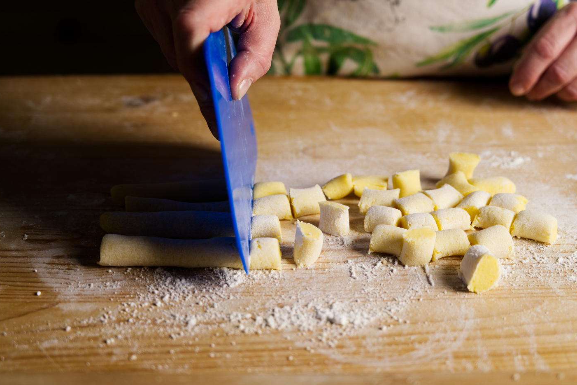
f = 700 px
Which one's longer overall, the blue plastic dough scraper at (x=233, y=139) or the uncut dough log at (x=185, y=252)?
The blue plastic dough scraper
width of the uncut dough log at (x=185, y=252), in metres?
0.017m
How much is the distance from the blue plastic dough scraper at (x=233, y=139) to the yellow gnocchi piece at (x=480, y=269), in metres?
0.169m
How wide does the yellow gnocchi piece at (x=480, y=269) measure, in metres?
0.025m
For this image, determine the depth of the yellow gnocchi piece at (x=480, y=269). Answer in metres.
0.421m
